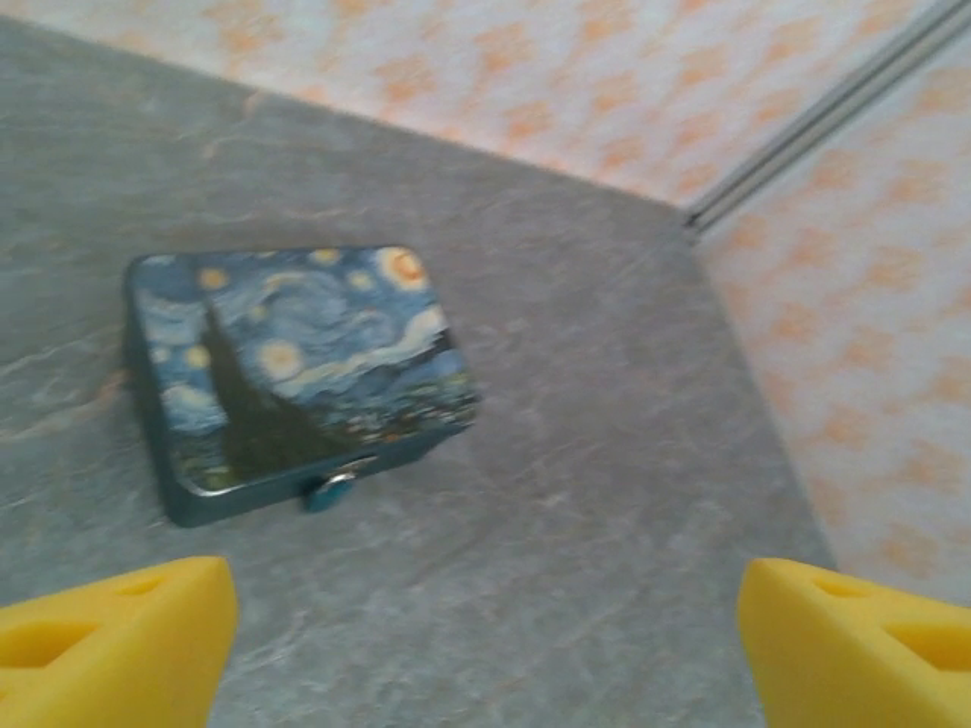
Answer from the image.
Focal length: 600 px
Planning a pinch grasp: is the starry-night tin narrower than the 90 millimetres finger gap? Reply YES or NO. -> NO
